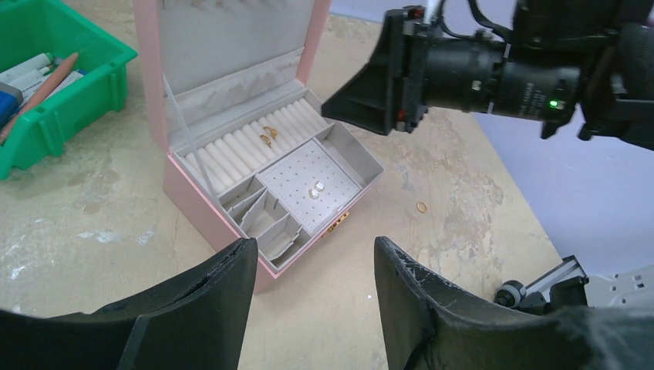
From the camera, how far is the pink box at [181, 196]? 37.1cm
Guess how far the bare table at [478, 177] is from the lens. 72.6cm
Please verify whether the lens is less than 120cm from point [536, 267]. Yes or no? Yes
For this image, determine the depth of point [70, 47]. 39.1cm
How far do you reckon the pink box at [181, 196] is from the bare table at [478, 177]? 60.7cm
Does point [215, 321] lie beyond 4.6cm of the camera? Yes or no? Yes
